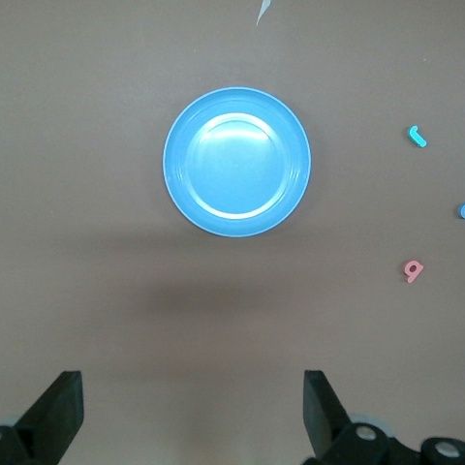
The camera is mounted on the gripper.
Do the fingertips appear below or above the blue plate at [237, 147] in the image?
below
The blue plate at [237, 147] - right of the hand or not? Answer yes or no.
yes
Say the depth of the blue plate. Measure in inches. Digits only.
20.4
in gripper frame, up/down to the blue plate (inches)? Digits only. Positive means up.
6.0
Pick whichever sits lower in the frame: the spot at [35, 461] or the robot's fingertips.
the spot at [35, 461]
